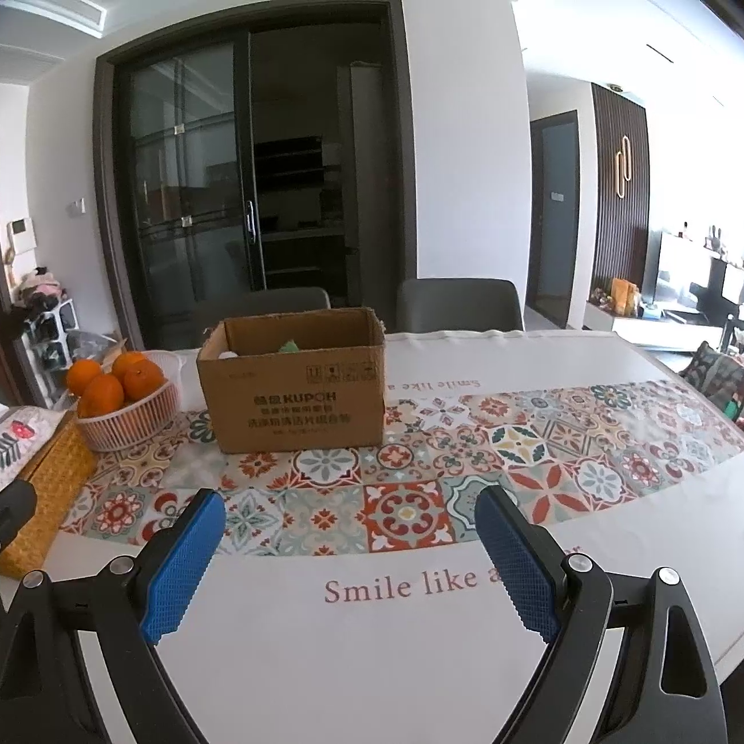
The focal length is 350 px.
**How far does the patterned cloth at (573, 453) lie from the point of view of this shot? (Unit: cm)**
42.8

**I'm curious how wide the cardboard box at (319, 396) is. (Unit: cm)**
22.3

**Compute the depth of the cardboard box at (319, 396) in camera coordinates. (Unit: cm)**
42.8

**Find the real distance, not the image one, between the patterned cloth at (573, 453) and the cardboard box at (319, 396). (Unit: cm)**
36.7

